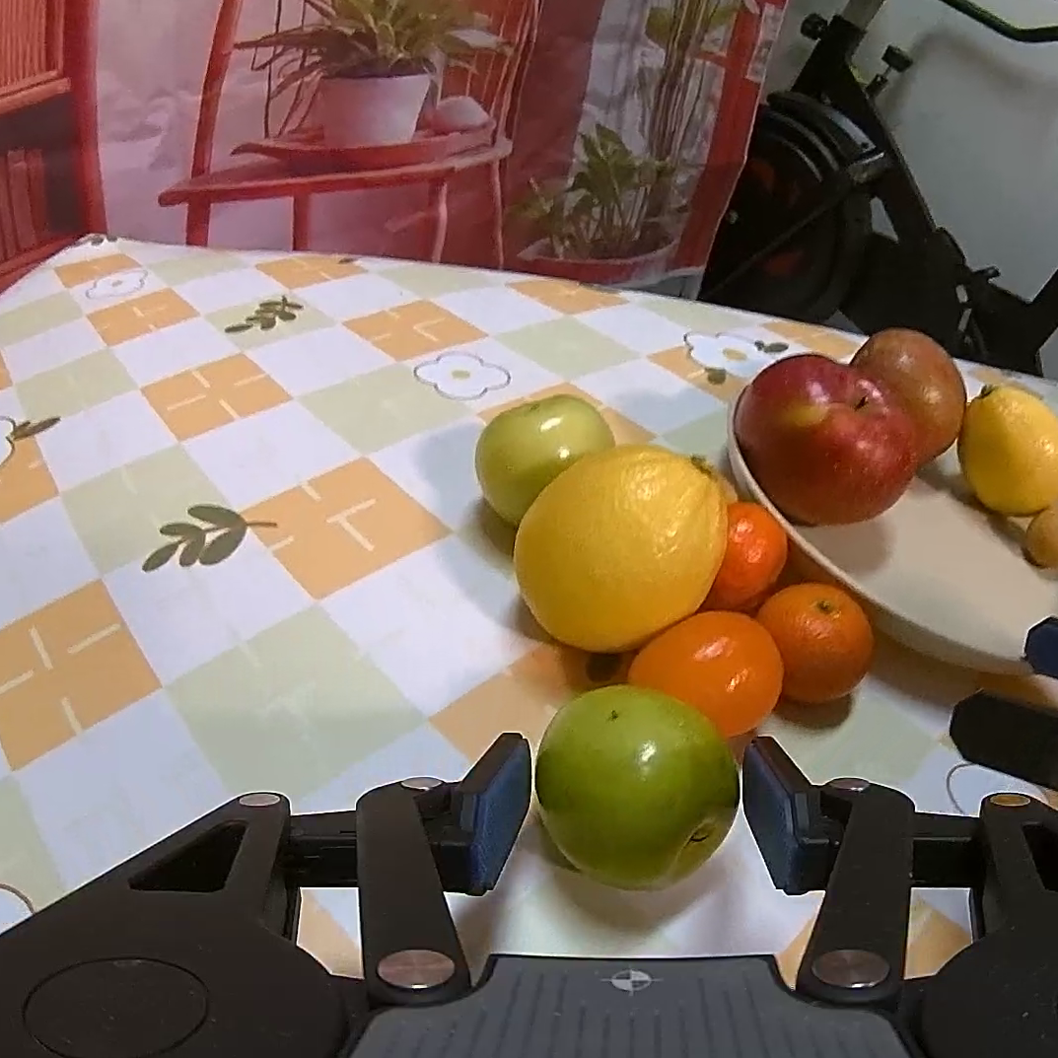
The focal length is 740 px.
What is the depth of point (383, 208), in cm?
71.9
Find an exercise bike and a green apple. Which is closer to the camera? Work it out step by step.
Exercise bike: pixel (898, 187), depth ~ 102.8 cm
Green apple: pixel (638, 784), depth ~ 12.9 cm
Comparison: 12.9 < 102.8
Closer to the camera: green apple
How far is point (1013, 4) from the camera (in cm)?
89.8
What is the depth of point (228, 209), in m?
0.58
